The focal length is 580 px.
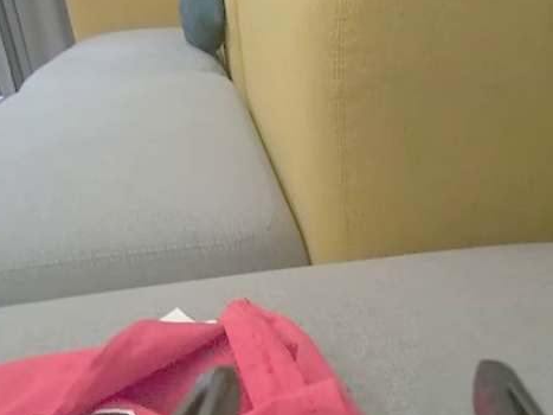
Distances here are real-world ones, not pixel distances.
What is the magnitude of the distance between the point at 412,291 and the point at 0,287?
1.427 ft

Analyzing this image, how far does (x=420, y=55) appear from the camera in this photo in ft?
1.809

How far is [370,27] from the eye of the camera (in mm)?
548

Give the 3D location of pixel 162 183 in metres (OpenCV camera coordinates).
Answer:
(-0.139, -0.026, 0.771)

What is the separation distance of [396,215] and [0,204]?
45.9 cm

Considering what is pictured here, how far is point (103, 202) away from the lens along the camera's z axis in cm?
72.1

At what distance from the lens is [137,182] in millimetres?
777

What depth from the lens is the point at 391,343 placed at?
357mm

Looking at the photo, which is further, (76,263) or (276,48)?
(276,48)

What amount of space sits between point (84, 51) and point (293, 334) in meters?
2.060

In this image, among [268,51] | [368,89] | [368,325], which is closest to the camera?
[368,325]

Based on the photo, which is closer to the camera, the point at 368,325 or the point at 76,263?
the point at 368,325

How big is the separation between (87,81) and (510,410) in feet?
5.129

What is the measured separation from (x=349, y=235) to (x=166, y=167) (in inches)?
12.32

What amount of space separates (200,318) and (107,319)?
67 millimetres

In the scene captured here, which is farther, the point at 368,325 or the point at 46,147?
the point at 46,147

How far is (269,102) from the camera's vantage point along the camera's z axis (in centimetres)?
95.6

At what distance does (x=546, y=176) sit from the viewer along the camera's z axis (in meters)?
0.603

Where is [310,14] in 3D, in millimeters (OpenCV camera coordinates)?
(34, -174, 591)

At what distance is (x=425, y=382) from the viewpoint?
315 mm

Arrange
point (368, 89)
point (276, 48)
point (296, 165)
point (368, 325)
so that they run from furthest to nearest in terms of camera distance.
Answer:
point (276, 48) → point (296, 165) → point (368, 89) → point (368, 325)

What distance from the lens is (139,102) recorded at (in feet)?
4.052

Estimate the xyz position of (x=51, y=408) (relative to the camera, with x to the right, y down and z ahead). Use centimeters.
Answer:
(-11.2, 9.9, 29.0)
